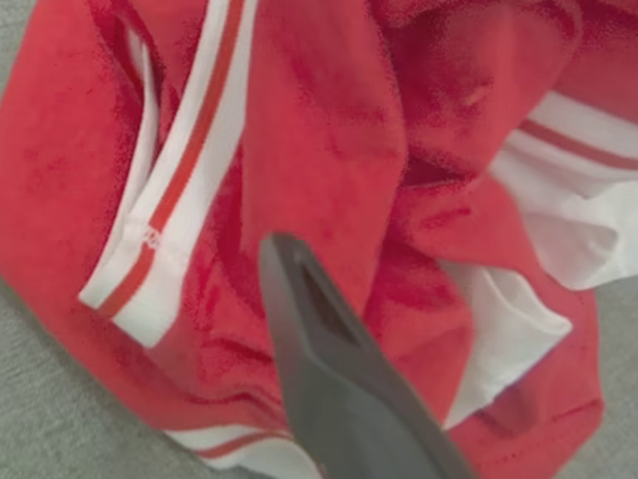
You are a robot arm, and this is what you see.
How far from the camera would you say point (73, 372) is? Report lengths in millimeters.
Answer:
152 mm
How much distance separates the camera from point (388, 28)? Report lengths in millimeters.
Answer:
135 mm
distance camera point (109, 370)
Report lengths in millimeters.
Answer:
142 mm
